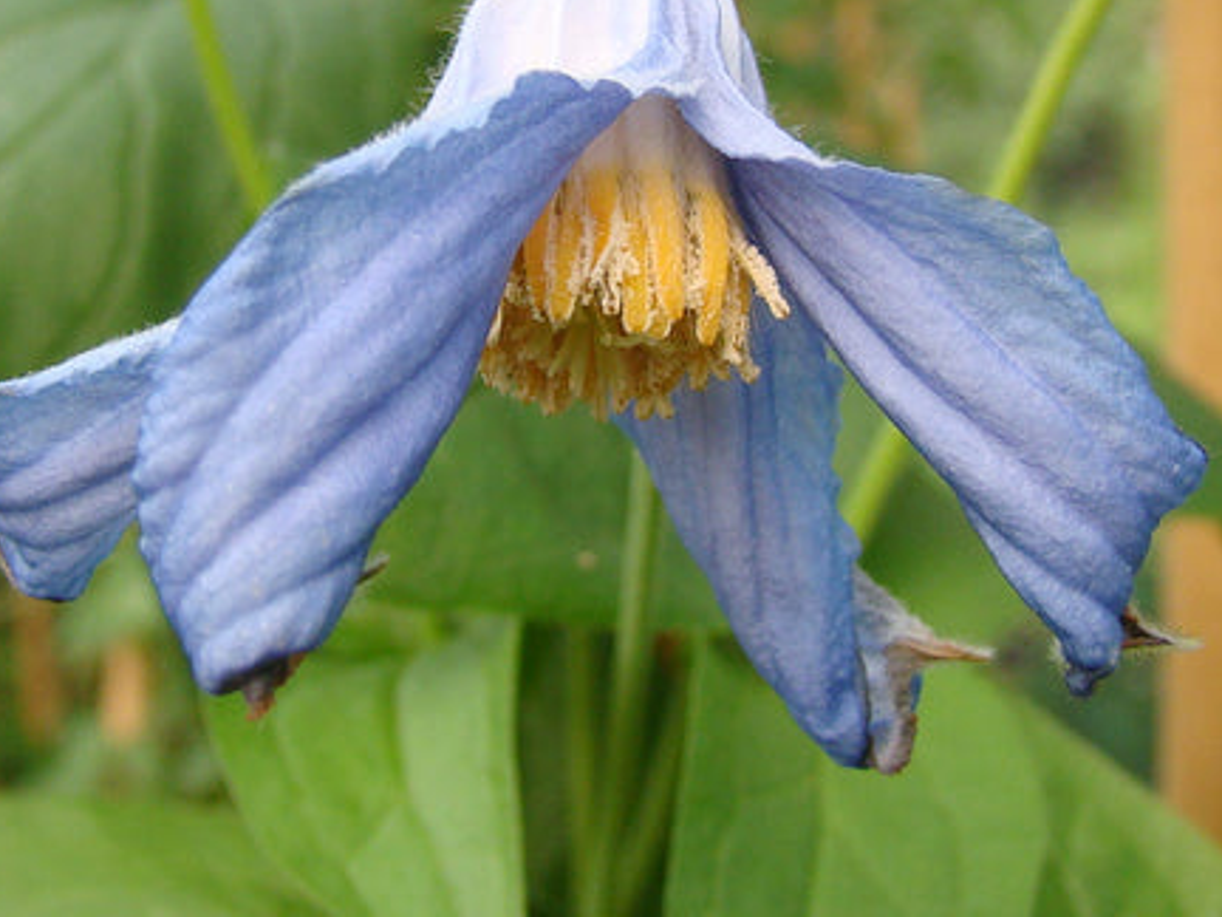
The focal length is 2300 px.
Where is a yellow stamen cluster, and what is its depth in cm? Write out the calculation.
Pixel: (632, 275)
Endpoints: (553, 411), (702, 140)
Apparent span = √((702 - 553)² + (411 - 140)²) = 309 px
True span ≈ 1.2 cm
Depth = focal length · true span / apparent span = 2300 · 1.2 / 309 = 8.9 cm
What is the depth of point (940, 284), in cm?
7.9
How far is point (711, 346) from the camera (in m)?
0.089
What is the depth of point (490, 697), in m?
0.100
